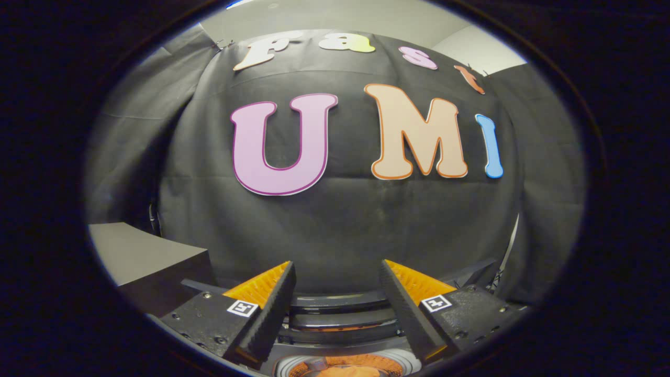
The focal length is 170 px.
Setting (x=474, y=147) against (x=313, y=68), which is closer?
(x=313, y=68)

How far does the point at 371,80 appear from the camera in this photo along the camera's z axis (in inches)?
14.83

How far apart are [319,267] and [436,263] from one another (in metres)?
0.357

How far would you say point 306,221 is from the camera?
1.316 feet

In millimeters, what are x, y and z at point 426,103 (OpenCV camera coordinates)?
(261, -317, 394)

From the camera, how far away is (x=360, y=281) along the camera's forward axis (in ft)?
1.391

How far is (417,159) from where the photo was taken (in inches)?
15.69

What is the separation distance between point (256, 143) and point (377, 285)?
554 millimetres

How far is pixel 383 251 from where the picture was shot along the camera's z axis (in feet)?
1.380

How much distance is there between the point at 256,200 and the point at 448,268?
63.7 cm

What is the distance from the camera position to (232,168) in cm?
38.2

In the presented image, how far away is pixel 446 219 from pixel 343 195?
316mm

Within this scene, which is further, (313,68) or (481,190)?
(481,190)

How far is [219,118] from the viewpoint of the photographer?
0.367 metres

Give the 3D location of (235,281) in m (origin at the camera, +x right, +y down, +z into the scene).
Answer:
(-0.327, 0.309, 0.400)

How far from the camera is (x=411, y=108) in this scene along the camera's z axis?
0.384 meters
